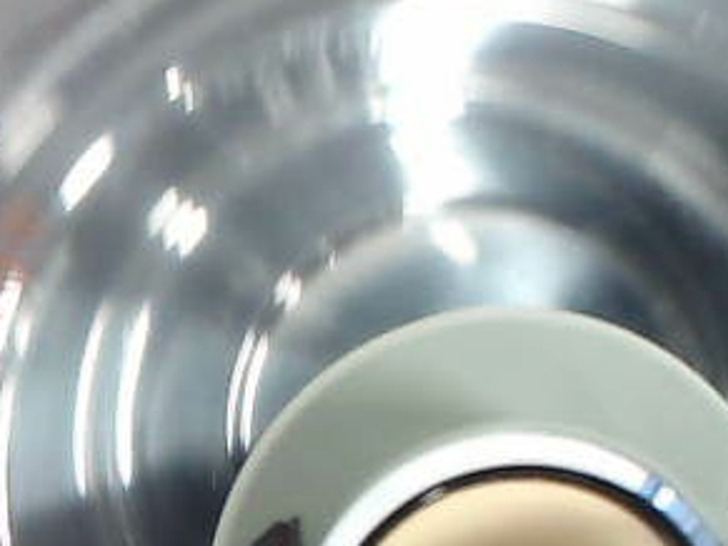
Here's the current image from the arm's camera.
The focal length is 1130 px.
(1) In this picture, how far from the camera is the point at (x=691, y=544) in mm?
Solution: 109 millimetres
(2) Tell which is farther away: the point at (x=386, y=524) or the point at (x=258, y=447).
Solution: The point at (x=258, y=447)
(3) what depth is the point at (x=489, y=492) at
Measure in mm.
Solution: 110 millimetres
(4) Tell me how far it is between the point at (x=676, y=429) and the point at (x=691, y=544). Measure in mm.
Solution: 24 millimetres
(5) Find the distance between the point at (x=634, y=399) and the camera. Measure in mm.
Solution: 128 millimetres
(6) If I'm looking through this camera, how far away is the point at (x=576, y=326) in mm?
Solution: 132 millimetres
(7) Let me know whether the point at (x=676, y=429) is farther from the camera than 83 millimetres.
Solution: Yes
